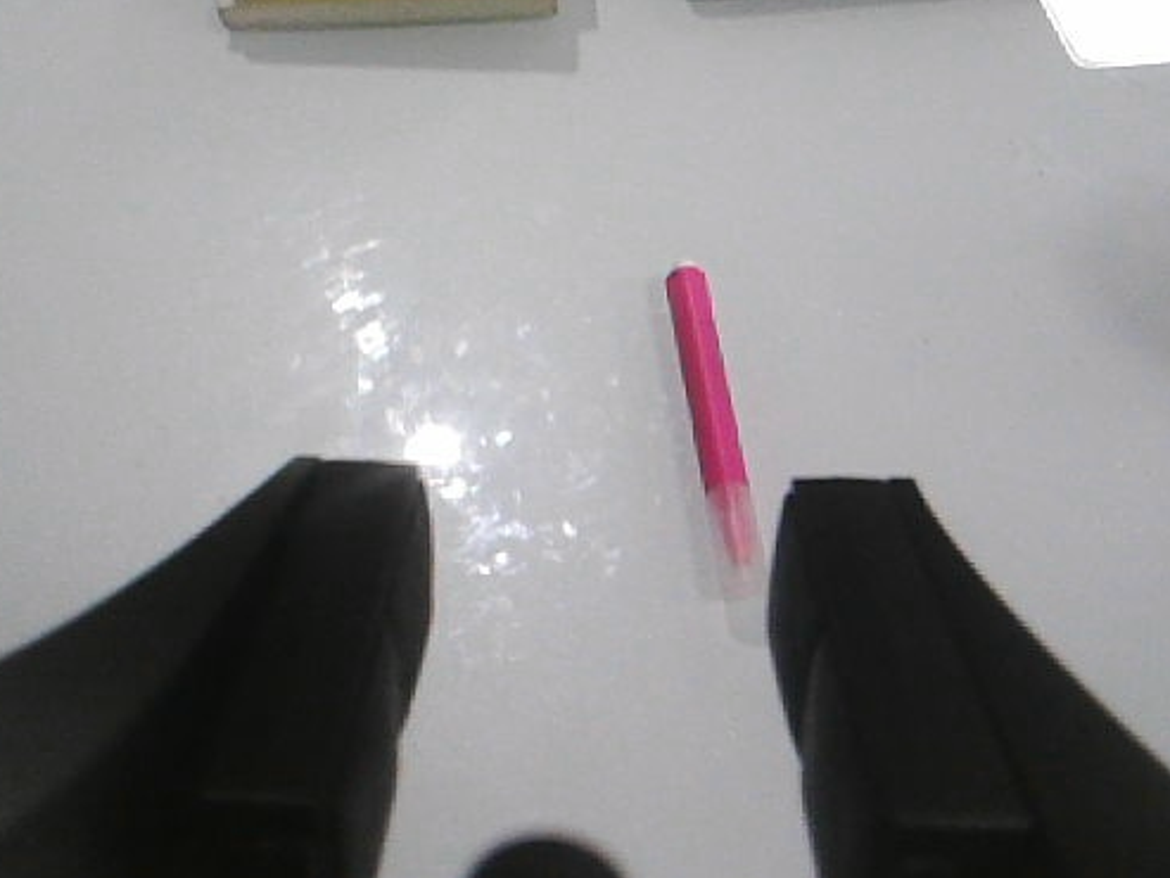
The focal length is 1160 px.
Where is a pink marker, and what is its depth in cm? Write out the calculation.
Pixel: (717, 442)
Opposite edges: (681, 264), (747, 587)
Apparent size = √((747 - 681)² + (587 - 264)²) = 330 px
Real size ≈ 12.1 cm
Depth = focal length × real size / apparent size = 1160 × 12.1 / 330 = 42.5 cm
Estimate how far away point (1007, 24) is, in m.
0.544
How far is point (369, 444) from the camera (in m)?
0.406
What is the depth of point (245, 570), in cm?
9.3
